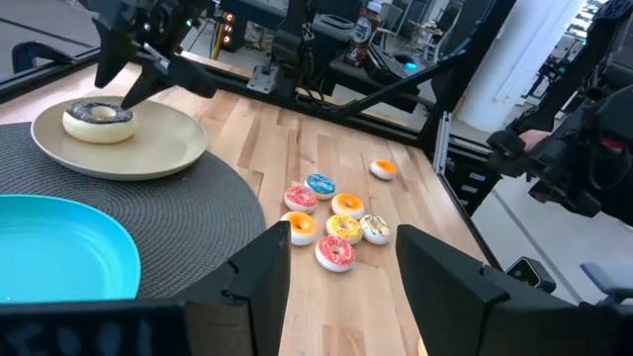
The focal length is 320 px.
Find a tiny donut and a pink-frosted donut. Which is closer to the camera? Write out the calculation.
Tiny donut: pixel (334, 252), depth ≈ 36.7 cm
Pink-frosted donut: pixel (300, 197), depth ≈ 43.3 cm
Depths: 36.7 < 43.3
Closer to the camera: tiny donut
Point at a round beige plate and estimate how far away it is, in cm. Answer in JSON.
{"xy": [165, 146], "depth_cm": 44.5}
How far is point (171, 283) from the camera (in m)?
0.289
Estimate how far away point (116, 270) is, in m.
0.263
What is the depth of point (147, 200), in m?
0.359
